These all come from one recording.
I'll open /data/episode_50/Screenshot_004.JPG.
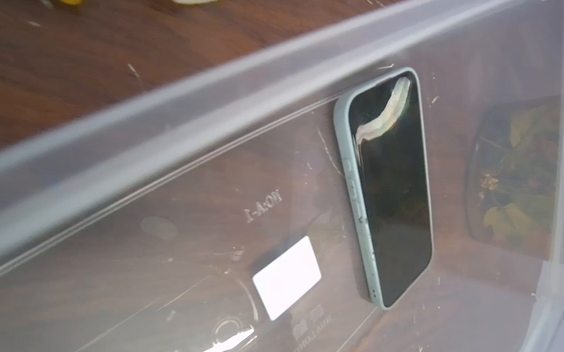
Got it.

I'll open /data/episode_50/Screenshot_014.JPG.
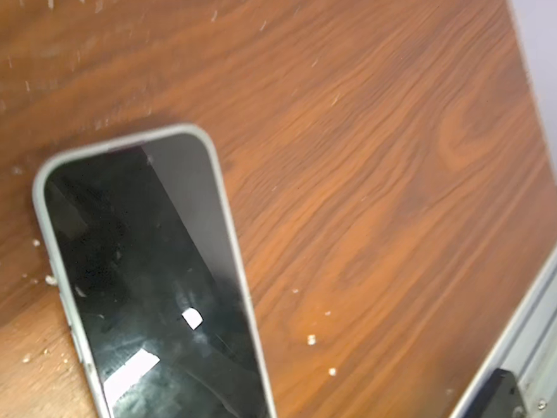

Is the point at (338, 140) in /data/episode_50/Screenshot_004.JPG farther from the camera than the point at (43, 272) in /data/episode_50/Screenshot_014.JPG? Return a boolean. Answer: True
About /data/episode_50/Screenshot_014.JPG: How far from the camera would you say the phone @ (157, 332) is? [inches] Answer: ~6.7 inches.
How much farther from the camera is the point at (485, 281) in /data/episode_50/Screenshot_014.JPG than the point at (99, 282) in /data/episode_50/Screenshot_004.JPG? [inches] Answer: 9.2 inches.
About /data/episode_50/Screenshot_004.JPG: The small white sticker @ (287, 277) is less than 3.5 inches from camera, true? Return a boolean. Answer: False
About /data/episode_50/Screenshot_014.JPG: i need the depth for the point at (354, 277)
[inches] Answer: ~10.0 inches.
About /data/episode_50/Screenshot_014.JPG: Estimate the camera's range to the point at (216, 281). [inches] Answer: ~7.5 inches.
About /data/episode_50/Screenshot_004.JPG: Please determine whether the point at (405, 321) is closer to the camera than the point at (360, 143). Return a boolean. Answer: False
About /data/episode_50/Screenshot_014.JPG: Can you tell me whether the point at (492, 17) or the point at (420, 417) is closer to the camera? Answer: The point at (420, 417).
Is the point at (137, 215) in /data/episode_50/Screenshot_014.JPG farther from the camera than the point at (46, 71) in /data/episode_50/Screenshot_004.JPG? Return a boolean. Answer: True
